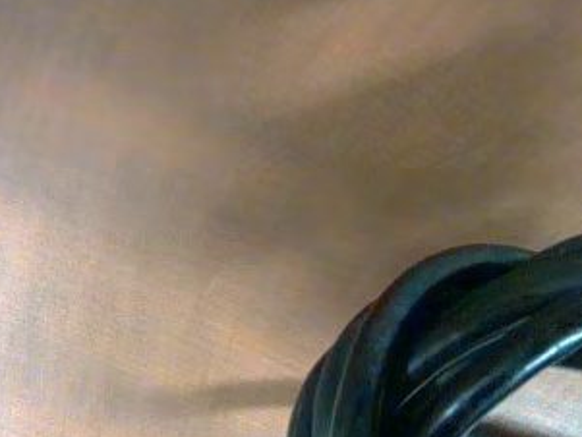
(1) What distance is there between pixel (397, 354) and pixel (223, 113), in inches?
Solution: 3.7 inches
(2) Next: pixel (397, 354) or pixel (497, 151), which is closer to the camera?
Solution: pixel (397, 354)
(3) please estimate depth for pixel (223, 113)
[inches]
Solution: 6.5 inches
